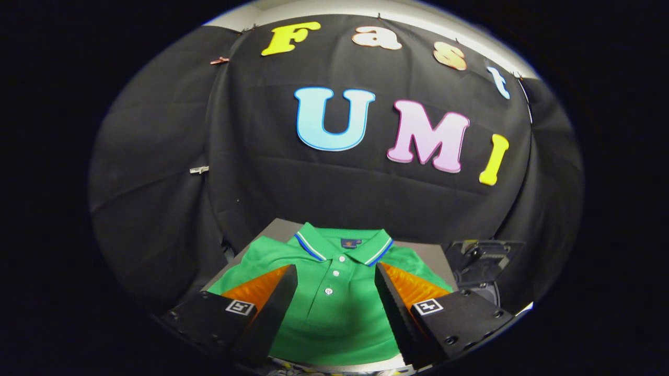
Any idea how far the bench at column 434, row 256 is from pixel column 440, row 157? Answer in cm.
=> Roughly 53.9 cm in a straight line.
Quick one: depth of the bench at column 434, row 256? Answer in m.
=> 0.283 m from the camera.
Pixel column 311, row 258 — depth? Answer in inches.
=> Pixel column 311, row 258 sits about 8.5 in away.
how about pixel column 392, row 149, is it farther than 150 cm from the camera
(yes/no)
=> No.
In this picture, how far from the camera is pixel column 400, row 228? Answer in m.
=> The camera is 0.798 m from pixel column 400, row 228.
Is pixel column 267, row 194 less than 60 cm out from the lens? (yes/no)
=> No.
